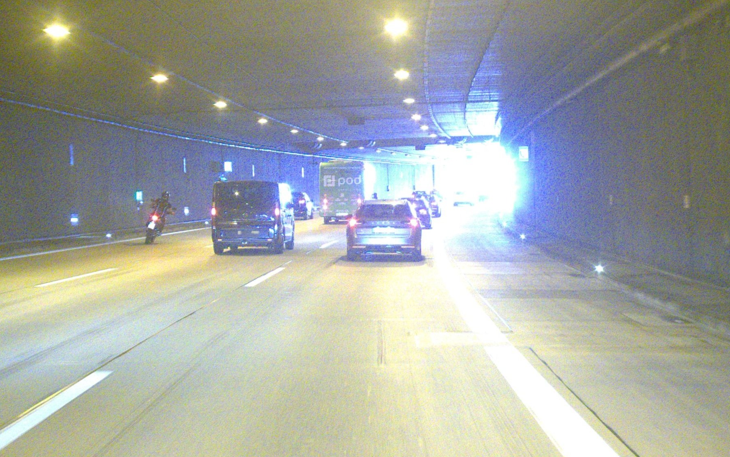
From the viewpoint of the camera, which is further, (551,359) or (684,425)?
(551,359)

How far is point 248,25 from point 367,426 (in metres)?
20.2

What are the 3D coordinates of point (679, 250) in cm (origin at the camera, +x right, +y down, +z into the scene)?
(557, 39, 2469)

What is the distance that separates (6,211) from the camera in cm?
3898

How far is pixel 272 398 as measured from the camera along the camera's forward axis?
420 inches

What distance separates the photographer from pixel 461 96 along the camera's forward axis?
52.7 m

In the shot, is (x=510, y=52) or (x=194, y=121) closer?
(x=510, y=52)

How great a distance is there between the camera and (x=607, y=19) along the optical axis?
29902mm

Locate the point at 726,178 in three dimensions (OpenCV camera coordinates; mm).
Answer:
(5387, -746, 20818)

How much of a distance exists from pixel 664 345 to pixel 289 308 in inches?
245

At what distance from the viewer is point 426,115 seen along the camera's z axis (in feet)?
201

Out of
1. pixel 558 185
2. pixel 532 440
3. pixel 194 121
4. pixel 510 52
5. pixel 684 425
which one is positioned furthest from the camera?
pixel 194 121

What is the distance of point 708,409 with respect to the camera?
10291mm

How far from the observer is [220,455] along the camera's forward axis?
8357 millimetres

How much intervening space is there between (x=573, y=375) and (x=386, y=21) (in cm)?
1778

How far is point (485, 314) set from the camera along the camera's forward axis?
18.4 meters

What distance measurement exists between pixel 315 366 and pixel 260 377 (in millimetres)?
856

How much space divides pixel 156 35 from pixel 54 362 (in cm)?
1791

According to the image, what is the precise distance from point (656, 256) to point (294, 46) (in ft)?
35.0

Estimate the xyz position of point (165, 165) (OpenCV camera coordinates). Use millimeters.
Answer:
(-8622, -2721, 60409)

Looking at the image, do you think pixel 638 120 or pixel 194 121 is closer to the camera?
pixel 638 120

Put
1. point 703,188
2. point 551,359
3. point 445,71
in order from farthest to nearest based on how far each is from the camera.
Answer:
1. point 445,71
2. point 703,188
3. point 551,359

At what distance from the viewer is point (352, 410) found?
10098 mm
